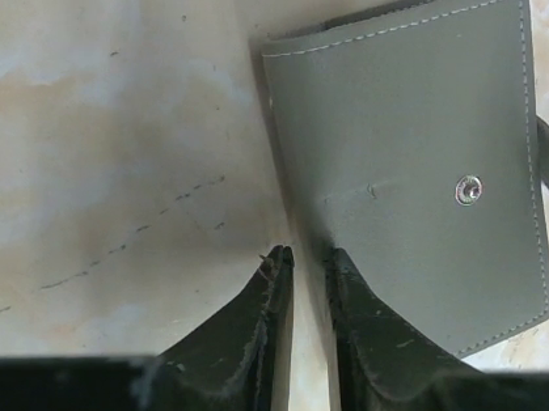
point x=379, y=348 vs point x=506, y=122 farther:
point x=506, y=122
point x=262, y=308 distance to camera:
10.3 centimetres
depth order point x=505, y=94 vs point x=50, y=219 - farther:
point x=505, y=94
estimated depth of point x=262, y=270:
13.0 centimetres
point x=21, y=3 depth (from camera):
11.4 centimetres
estimated 3D distance, point x=262, y=270 to point x=50, y=219:
4.8 centimetres
